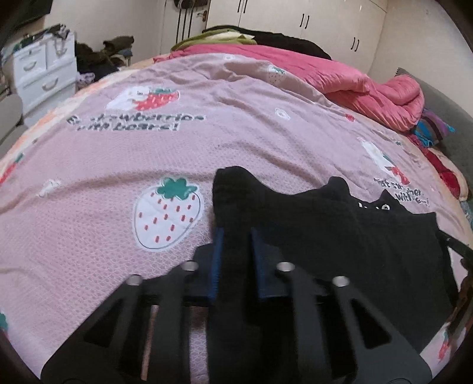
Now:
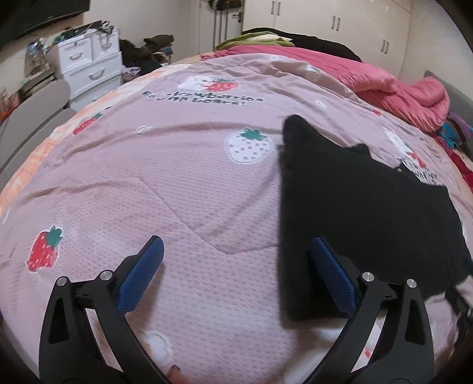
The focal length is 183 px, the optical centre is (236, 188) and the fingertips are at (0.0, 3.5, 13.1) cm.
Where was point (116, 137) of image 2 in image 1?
[26, 198]
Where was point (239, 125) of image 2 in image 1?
[157, 173]
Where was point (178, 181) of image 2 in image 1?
[77, 282]
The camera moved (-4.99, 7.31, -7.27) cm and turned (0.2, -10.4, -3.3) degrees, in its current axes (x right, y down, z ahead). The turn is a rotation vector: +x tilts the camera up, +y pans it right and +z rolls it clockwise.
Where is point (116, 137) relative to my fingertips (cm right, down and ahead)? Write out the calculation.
Match in image 1: (26, 198)
Lens distortion: too large to triangulate
Estimated depth ≈ 21.9 cm
Right of the camera ≈ -17.8 cm
Down from the camera ≈ -7.5 cm
Offset = (right, down, depth) - fingertips = (-17.8, -7.5, 21.9) - (0.0, 3.5, 13.1) = (-17.8, -11.0, 8.8) cm
Would the fingertips close on that exact spot? no
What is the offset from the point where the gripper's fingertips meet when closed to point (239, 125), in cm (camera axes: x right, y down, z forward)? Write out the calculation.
Match in image 1: (157, 173)
Lens distortion: small
Corrected for the turn = (157, 173) rotated by (-0.2, 10.4, 3.3) degrees = (195, 171)
Shift in y = 171 - 125 = 46 px
Pixels from centre = 171 - 188 = -17 px
Depth = (focal length * move down - pixels from centre * move ahead) / shift = (183 * 7.31 - (-17) * (-7.27)) / 46 = (1337.73 - 123.59) / 46 = 1214.14 / 46 = 26.4 cm
Right of the camera ≈ 0.5 cm
Down from the camera ≈ -9.5 cm
Offset = (right, down, depth) - fingertips = (0.5, -9.5, 26.4) - (0.0, 3.5, 13.1) = (0.5, -13.0, 13.3) cm
Would the fingertips close on that exact spot? no
